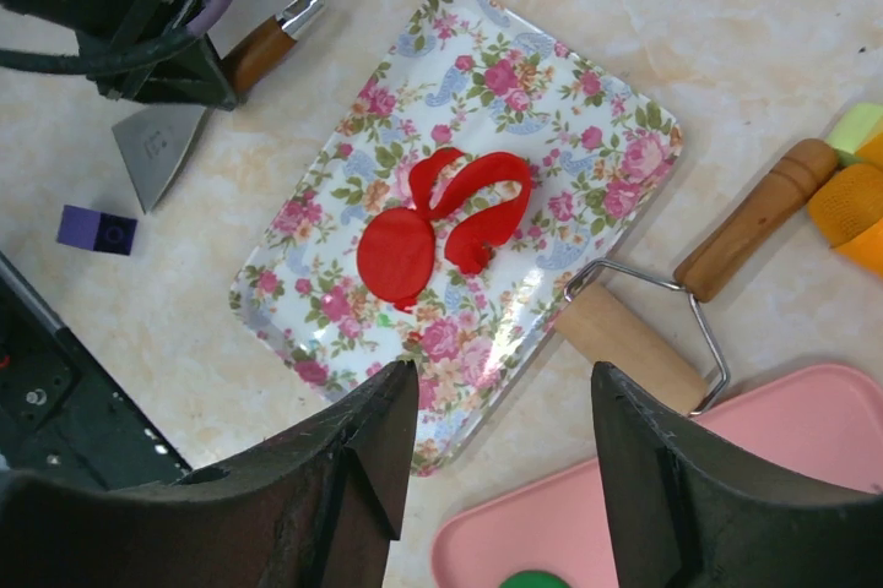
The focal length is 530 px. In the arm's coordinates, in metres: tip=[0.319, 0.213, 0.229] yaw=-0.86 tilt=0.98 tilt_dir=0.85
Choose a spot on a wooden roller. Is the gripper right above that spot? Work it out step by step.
Wooden roller: at (603, 330)
Going straight down, the gripper lands at: (572, 357)
Gap right in the picture ≈ 0.023 m
Gap up in the picture ≈ 0.017 m
Picture right, in the arm's axes = (cos(yaw), sin(yaw)) = (cos(-0.86), sin(-0.86)) = (0.652, -0.758)
Picture up, in the arm's axes = (-sin(yaw), cos(yaw)) = (0.758, 0.652)
Move = gap right * picture right + gap up * picture up = 0.023 * (0.652, -0.758) + 0.017 * (0.758, 0.652) = (0.028, -0.006) m
Goal = tip + move = (0.319, 0.213) + (0.028, -0.006) = (0.347, 0.207) m
Distance to move = sqrt(0.028^2 + (-0.006)^2) = 0.029 m
Lined up (within 0.02 m)? 0.029 >= 0.02, so no
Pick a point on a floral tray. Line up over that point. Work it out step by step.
Floral tray: at (481, 86)
Going straight down, the gripper lands at: (572, 357)
Gap right in the picture ≈ -0.063 m
Gap up in the picture ≈ 0.192 m
Picture right, in the arm's axes = (cos(yaw), sin(yaw)) = (cos(-0.86), sin(-0.86)) = (0.652, -0.758)
Picture up, in the arm's axes = (-sin(yaw), cos(yaw)) = (0.758, 0.652)
Move = gap right * picture right + gap up * picture up = -0.063 * (0.652, -0.758) + 0.192 * (0.758, 0.652) = (0.104, 0.173) m
Goal = tip + move = (0.319, 0.213) + (0.104, 0.173) = (0.423, 0.386) m
Distance to move = sqrt(0.104^2 + 0.173^2) = 0.202 m
Lined up to begin with (within 0.02 m)? 0.202 >= 0.02, so no
